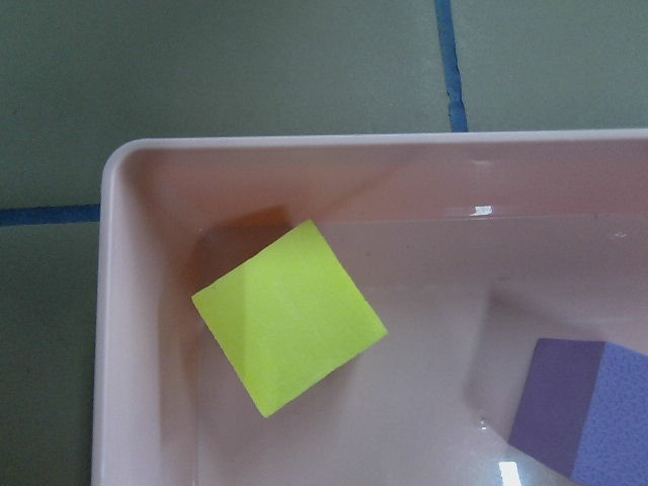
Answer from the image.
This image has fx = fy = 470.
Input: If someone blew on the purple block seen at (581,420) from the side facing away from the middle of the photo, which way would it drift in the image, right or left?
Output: left
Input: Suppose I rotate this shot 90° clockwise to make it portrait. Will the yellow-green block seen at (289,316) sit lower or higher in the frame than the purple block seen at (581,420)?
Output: higher
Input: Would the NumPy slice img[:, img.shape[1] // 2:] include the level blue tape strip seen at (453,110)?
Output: yes
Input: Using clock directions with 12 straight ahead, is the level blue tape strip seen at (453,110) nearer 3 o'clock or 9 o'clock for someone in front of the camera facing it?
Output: 9 o'clock
